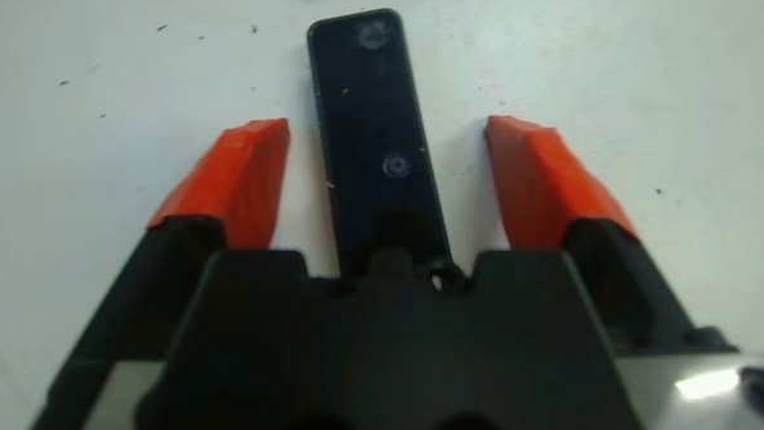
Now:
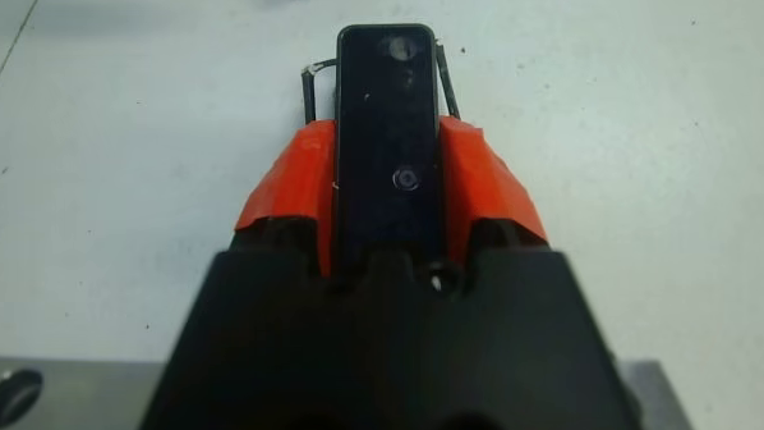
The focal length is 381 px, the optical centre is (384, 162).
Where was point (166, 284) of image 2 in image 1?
out of view
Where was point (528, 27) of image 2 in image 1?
out of view
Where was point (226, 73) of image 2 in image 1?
out of view
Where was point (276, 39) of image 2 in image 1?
out of view
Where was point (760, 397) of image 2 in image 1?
out of view
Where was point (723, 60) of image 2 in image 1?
out of view
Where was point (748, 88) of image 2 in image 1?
out of view
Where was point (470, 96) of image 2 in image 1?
out of view
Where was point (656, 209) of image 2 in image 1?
out of view
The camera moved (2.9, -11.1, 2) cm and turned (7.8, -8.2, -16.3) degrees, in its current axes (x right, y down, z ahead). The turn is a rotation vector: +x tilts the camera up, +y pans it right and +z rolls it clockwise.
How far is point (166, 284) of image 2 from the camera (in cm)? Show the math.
Same point in image 1: out of view, so can't triangulate
Estimated depth ≈ 13.5 cm
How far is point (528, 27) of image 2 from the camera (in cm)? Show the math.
Same point in image 1: out of view, so can't triangulate
Estimated depth ≈ 15.1 cm
